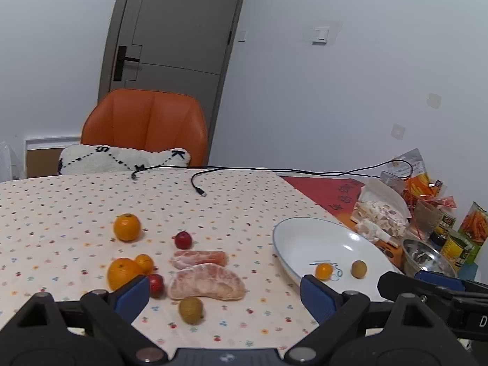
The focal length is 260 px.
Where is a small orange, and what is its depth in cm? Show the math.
Position in the image: (126, 224)
Edge pixels: (127, 213), (127, 241)
Size in pixels = 241 − 213 = 28 px
Actual size ≈ 3.8 cm
Depth = focal length × actual size ÷ size in pixels = 260 × 3.8 ÷ 28 = 35.3 cm
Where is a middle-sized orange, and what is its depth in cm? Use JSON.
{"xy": [144, 261], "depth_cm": 28.7}
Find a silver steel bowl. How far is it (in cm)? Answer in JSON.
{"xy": [432, 263], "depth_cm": 41.3}
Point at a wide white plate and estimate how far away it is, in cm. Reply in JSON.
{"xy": [303, 242], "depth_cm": 41.4}
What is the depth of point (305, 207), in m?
0.579
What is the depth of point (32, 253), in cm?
26.7
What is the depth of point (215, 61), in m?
1.655
